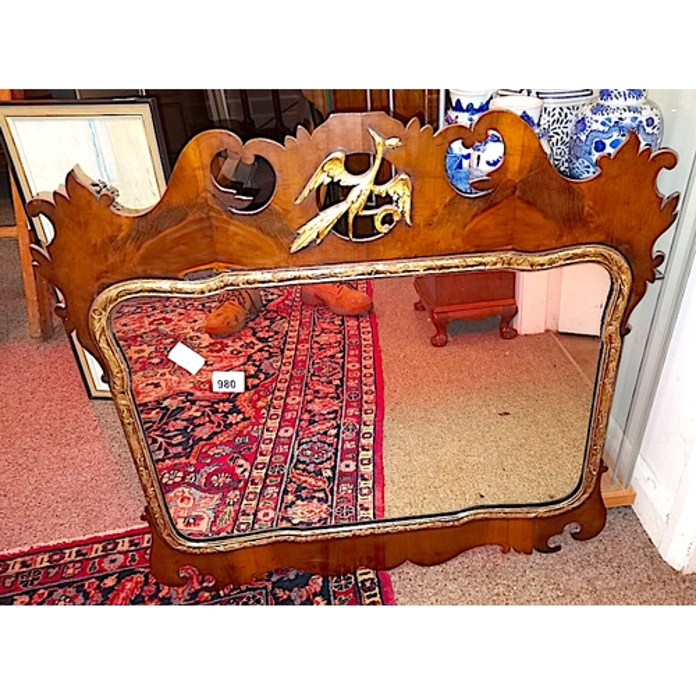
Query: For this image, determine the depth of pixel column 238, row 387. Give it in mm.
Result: 1612 mm
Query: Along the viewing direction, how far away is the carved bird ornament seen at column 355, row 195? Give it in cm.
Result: 124.9 cm
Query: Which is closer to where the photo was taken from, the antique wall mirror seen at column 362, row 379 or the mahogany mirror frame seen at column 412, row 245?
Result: the mahogany mirror frame
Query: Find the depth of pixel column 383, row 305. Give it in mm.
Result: 1488 mm
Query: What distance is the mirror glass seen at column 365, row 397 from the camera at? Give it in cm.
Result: 160.8 cm
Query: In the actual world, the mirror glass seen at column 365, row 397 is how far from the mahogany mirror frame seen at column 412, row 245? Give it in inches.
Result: 15.2 in
